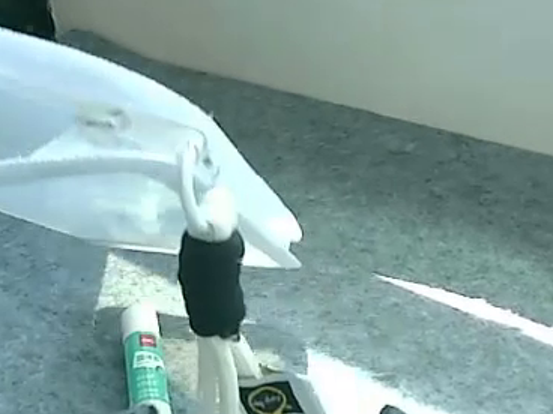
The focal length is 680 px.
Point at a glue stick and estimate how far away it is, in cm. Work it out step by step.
Pixel: (148, 384)
Opposite edges: (127, 376), (164, 371)
Size in the image = √((164 - 127)² + (376 - 371)²) = 37 px
True size ≈ 1.8 cm
Distance = focal length × true size / size in the image = 680 × 1.8 / 37 = 33.1 cm
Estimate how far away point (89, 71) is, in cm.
16.7
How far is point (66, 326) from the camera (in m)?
0.385
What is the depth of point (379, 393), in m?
0.323
